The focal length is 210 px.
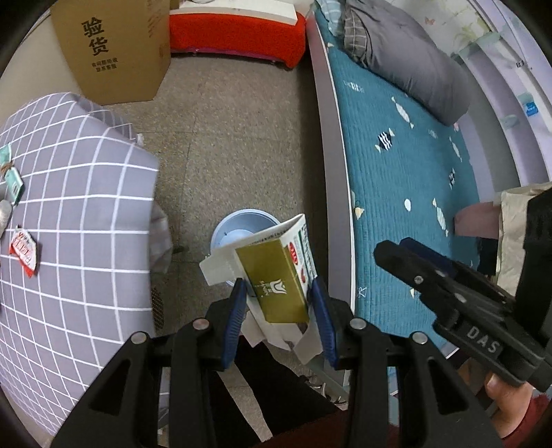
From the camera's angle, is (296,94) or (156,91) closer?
(156,91)

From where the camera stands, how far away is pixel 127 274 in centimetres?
14.4

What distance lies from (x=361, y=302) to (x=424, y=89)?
105.9 cm

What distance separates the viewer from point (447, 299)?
78 millimetres

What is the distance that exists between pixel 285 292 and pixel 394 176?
0.70 meters

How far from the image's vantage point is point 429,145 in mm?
774

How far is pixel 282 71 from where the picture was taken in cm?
107.2

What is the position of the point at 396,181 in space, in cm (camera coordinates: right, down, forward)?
(41.2, -16.9, 63.6)

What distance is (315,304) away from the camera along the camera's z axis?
100 millimetres

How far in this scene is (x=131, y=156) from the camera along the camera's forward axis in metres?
0.16

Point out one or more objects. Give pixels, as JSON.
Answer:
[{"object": "blue bin", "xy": [235, 231]}]

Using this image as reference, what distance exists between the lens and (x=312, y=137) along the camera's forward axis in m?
1.06

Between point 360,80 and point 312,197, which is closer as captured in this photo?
point 360,80

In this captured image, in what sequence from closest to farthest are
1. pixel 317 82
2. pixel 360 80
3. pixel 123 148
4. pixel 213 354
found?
pixel 213 354 < pixel 123 148 < pixel 360 80 < pixel 317 82

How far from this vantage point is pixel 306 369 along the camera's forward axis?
34.96 inches

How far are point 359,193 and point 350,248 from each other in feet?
0.53

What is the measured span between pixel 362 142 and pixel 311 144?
0.48 meters

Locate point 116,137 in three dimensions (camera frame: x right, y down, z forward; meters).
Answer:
(-0.171, -0.099, 0.160)
